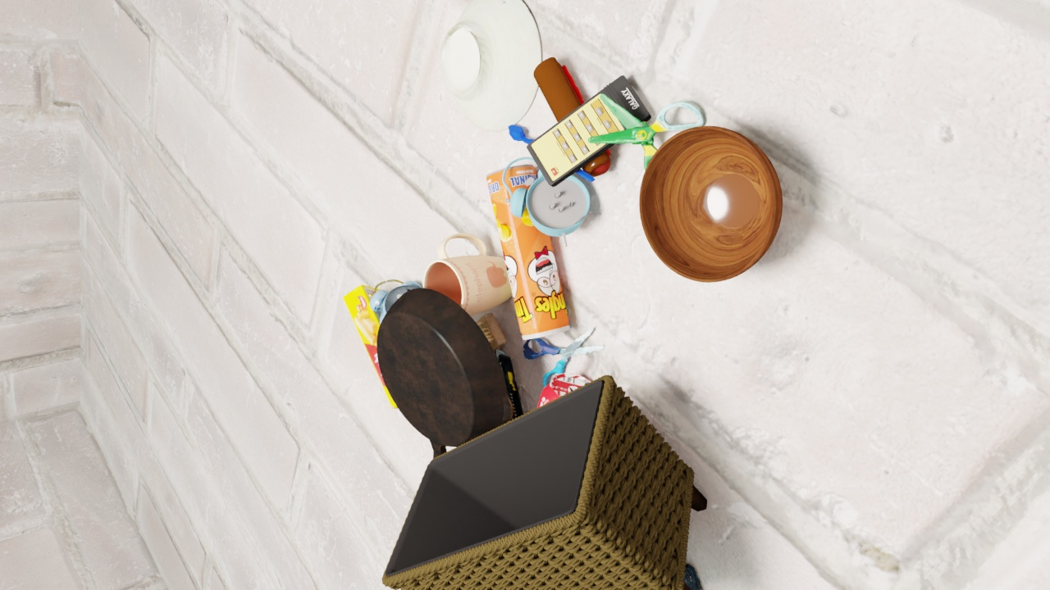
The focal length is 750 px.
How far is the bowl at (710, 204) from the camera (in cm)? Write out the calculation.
Opposite edges: (710, 126), (710, 282)
Actual size across the view ≈ 15.2 cm
Size in pixels = 282 - 126 = 156 px
Depth = focal length * actual size / size in pixels = 750 * 15.2 / 156 = 73.1 cm
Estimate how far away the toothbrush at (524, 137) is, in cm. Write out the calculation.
Opposite edges: (508, 127), (595, 177)
Actual size across the view ≈ 11.9 cm
Size in pixels = sqrt((595 - 508)^2 + (177 - 127)^2) = 100 px
Depth = focal length * actual size / size in pixels = 750 * 11.9 / 100 = 89.2 cm
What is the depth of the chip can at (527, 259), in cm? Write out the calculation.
Opposite edges: (509, 167), (547, 336)
Actual size across the view ≈ 21.8 cm
Size in pixels = sqrt((547 - 509)^2 + (336 - 167)^2) = 173 px
Depth = focal length * actual size / size in pixels = 750 * 21.8 / 173 = 94.5 cm
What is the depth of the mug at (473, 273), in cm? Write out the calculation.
Opposite edges: (438, 250), (512, 295)
Actual size across the view ≈ 11.6 cm
Size in pixels = sqrt((512 - 438)^2 + (295 - 250)^2) = 87 px
Depth = focal length * actual size / size in pixels = 750 * 11.6 / 87 = 100.0 cm
